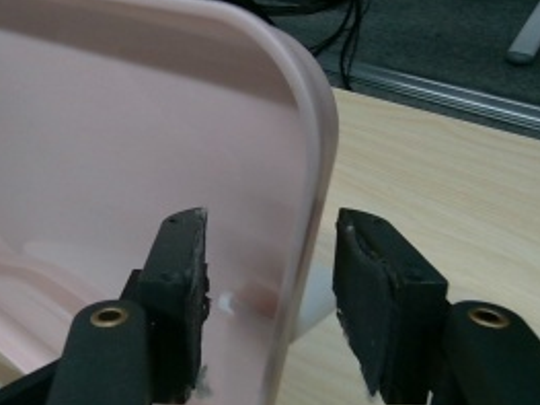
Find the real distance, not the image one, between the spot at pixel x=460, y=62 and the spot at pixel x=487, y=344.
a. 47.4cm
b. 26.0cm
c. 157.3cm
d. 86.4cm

c. 157.3cm

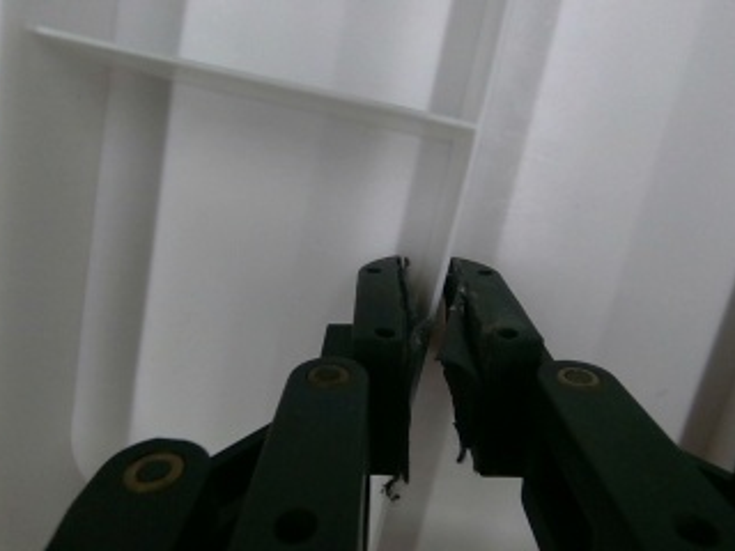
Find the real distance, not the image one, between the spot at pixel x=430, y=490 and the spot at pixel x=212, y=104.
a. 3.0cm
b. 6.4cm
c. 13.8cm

c. 13.8cm

